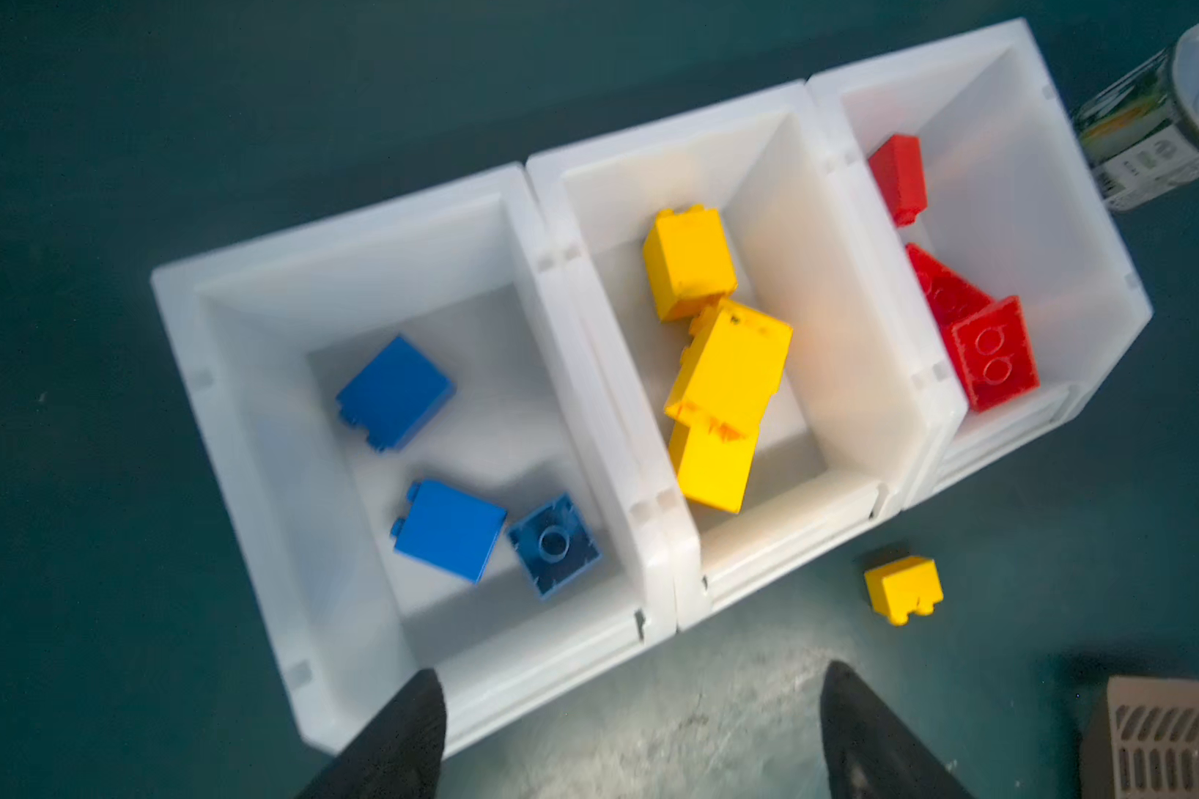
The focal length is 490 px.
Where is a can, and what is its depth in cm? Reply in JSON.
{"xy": [1193, 110], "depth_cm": 26.9}
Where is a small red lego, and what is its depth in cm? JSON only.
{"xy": [895, 165], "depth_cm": 26.2}
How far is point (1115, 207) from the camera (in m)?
0.323
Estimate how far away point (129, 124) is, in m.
0.227
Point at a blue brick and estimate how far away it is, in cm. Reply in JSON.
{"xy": [397, 394], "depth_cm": 21.7}
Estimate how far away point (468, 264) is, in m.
0.211
